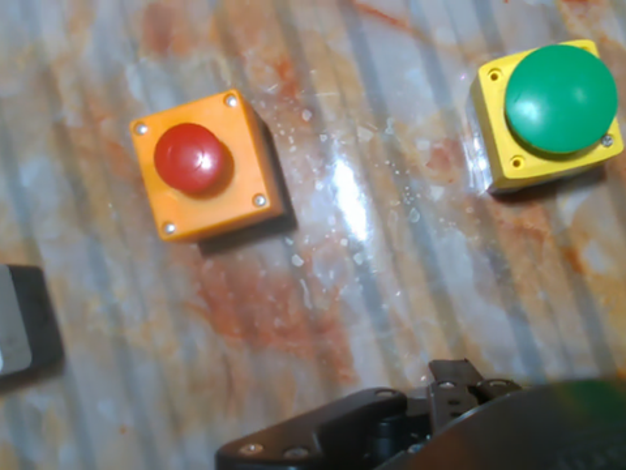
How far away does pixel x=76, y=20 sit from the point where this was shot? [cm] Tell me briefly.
Roughly 45.7 cm.

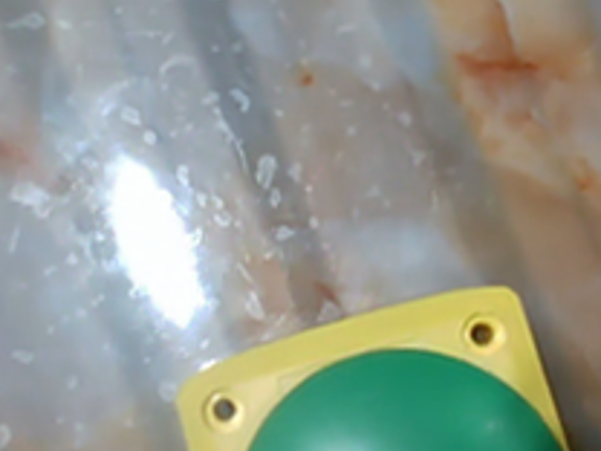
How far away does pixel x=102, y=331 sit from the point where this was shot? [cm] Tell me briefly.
Roughly 32.2 cm.

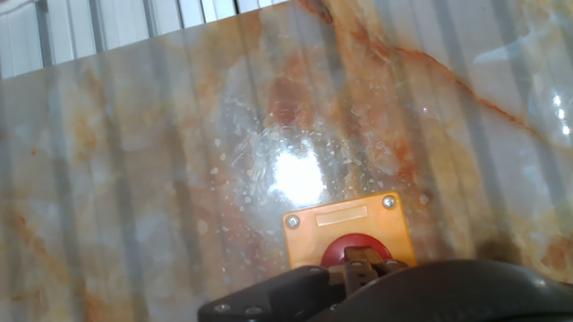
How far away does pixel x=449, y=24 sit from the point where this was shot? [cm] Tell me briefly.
Roughly 32.1 cm.

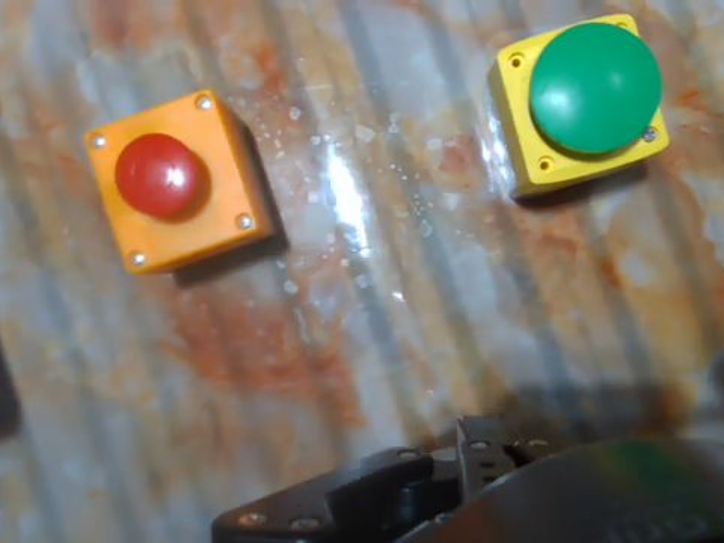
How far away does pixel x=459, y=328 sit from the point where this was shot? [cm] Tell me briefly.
Roughly 40.7 cm.

